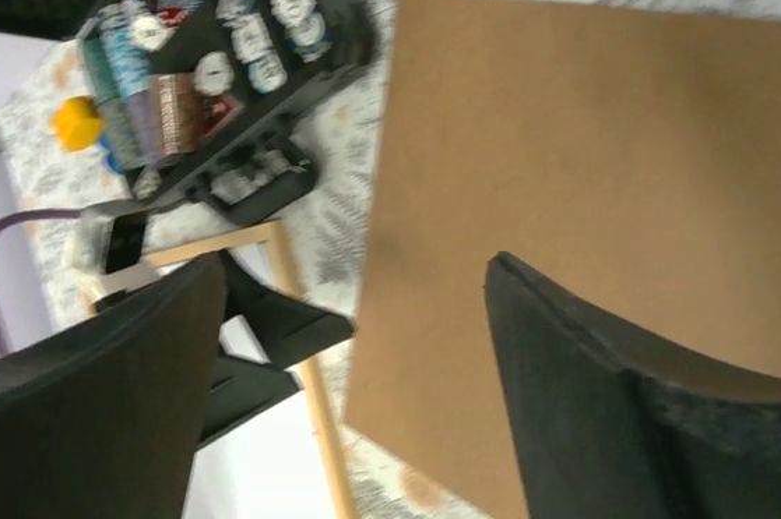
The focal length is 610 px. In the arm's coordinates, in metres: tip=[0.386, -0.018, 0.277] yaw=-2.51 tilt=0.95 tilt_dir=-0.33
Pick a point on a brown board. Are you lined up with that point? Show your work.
Brown board: pixel (693, 156)
Spot straight below the gripper: (644, 166)
Gap right in the picture ≈ 0.026 m
Gap up in the picture ≈ 0.007 m
Picture right, in the arm's axes = (cos(yaw), sin(yaw)) = (cos(-2.51), sin(-2.51)) = (-0.807, -0.590)
Picture up, in the arm's axes = (-sin(yaw), cos(yaw)) = (0.590, -0.807)
Move = gap right · picture right + gap up · picture up = 0.026 · (-0.807, -0.590) + 0.007 · (0.590, -0.807) = (-0.017, -0.021) m
Target = tip + move = (0.386, -0.018) + (-0.017, -0.021) = (0.369, -0.039) m
Length of the move = √((-0.017)² + (-0.021)²) = 0.027 m
Lined up (within 0.02 m)? 0.027 ≥ 0.02, so no
